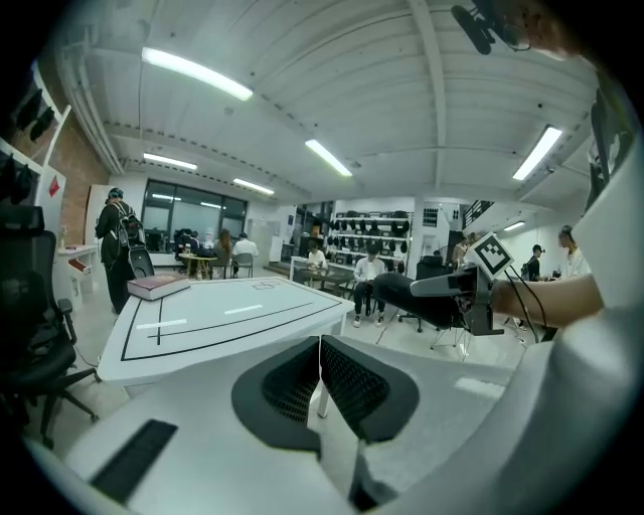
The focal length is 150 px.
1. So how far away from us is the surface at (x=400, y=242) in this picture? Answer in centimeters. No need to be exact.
307 centimeters
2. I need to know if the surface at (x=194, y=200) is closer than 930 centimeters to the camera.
yes
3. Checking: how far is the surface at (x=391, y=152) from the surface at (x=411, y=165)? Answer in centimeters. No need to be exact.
77 centimeters
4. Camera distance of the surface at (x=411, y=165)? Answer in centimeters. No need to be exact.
249 centimeters
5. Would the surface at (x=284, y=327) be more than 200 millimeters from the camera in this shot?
yes
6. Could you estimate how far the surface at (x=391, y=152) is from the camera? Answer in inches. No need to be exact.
81 inches
